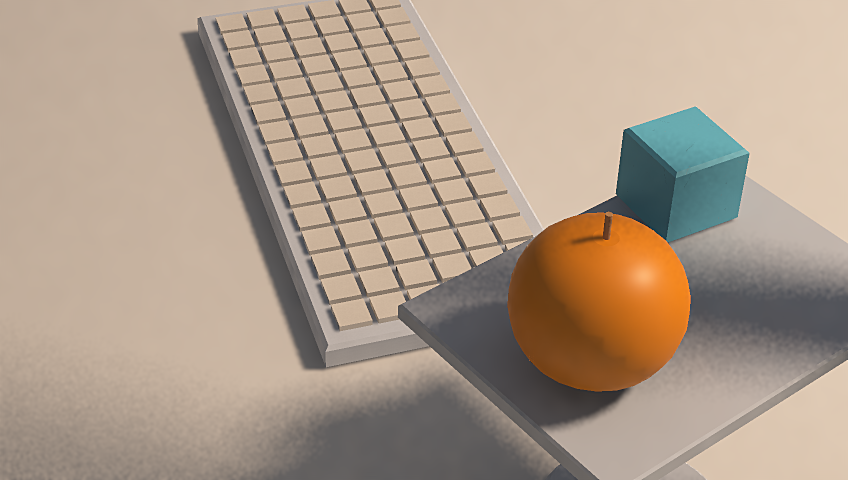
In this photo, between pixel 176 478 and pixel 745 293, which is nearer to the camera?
pixel 745 293

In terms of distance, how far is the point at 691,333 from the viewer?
58.3 centimetres

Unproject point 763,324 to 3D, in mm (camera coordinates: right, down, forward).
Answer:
(125, 31, 588)

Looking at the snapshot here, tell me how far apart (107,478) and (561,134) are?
0.337 meters

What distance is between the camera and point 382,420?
72.4 cm

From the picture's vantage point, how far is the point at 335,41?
3.065 feet

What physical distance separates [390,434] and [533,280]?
205mm

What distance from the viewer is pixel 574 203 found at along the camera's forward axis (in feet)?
2.785

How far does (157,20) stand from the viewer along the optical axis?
3.214 feet

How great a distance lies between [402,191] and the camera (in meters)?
0.826

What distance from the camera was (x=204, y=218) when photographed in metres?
0.833

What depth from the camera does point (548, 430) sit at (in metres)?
0.545

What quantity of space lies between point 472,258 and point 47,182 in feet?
0.782

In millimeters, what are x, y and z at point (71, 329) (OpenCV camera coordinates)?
(-169, 43, 766)

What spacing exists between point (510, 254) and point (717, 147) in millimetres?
90

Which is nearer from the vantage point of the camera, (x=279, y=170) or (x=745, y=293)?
(x=745, y=293)

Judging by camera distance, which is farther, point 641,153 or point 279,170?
point 279,170
